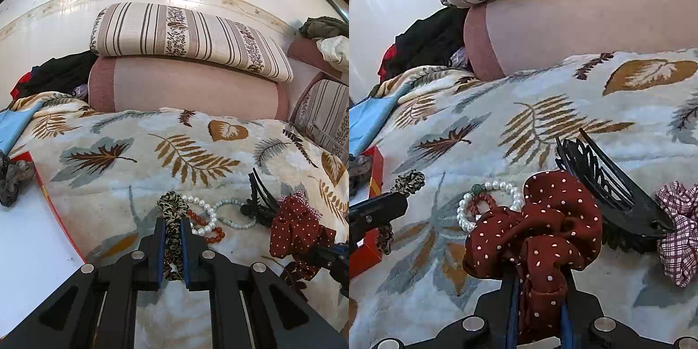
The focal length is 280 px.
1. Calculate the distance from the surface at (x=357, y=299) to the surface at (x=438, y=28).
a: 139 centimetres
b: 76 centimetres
b
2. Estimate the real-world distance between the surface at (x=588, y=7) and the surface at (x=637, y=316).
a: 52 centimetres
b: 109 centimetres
a
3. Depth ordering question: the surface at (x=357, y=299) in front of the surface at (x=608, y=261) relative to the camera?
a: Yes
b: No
b
